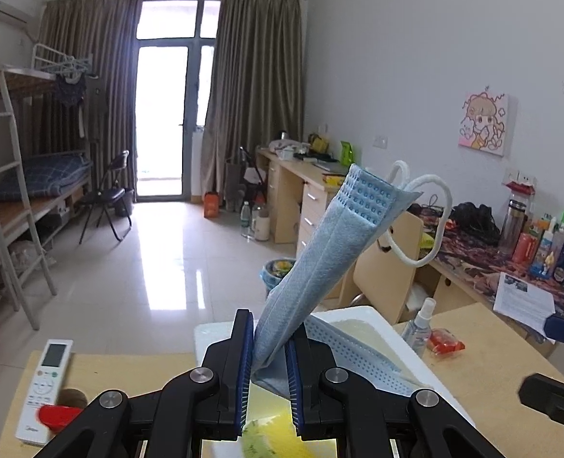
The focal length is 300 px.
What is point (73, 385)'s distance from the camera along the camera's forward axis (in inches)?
11.43

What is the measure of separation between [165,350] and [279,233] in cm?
152.3

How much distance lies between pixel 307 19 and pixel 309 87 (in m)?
0.977

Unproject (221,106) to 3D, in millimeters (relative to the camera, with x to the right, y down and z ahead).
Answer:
(-664, -1392, 3118)

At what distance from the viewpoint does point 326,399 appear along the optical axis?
0.071 meters

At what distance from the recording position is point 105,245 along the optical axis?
2.215 m

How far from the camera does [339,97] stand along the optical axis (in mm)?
2531

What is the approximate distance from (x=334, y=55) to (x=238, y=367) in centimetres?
306.4

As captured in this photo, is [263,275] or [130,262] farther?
[130,262]

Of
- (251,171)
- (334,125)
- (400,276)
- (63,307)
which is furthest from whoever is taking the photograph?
(251,171)

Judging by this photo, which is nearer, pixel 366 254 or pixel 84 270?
pixel 366 254

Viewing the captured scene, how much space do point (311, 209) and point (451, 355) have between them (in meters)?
1.440

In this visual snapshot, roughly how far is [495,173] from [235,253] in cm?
193.8

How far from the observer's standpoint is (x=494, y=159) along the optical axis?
43.13 inches

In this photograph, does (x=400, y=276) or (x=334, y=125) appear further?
(x=334, y=125)

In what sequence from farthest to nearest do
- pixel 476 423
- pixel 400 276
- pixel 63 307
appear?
pixel 63 307, pixel 400 276, pixel 476 423

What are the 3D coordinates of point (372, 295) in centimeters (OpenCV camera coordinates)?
(36.5, 26.2, 113.6)

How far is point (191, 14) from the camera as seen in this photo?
278.1 cm

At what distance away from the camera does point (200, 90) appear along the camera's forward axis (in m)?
3.164

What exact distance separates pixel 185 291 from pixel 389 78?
2.009 meters

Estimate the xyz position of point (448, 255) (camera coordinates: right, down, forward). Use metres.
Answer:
(0.542, 0.079, 0.859)

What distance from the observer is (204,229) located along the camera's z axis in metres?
2.793

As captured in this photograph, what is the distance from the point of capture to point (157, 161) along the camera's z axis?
3334 mm
